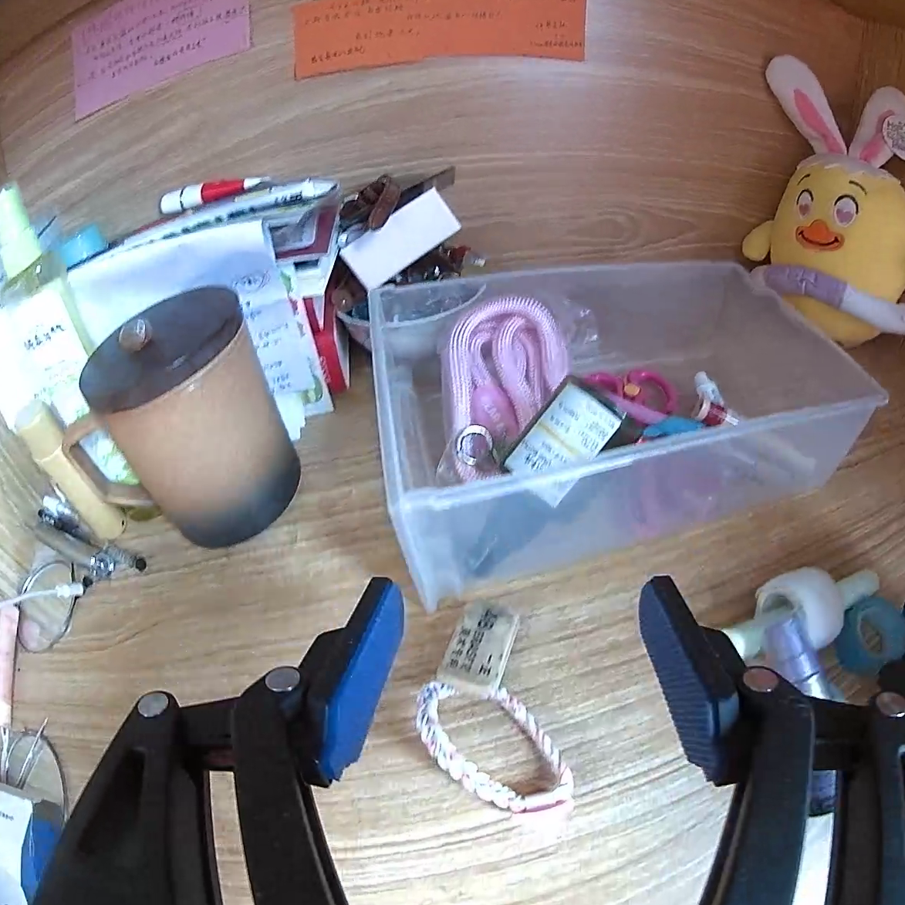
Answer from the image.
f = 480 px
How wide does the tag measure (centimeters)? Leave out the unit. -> 2.4
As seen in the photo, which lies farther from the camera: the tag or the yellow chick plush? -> yellow chick plush
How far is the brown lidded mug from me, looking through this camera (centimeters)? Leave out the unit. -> 16.3
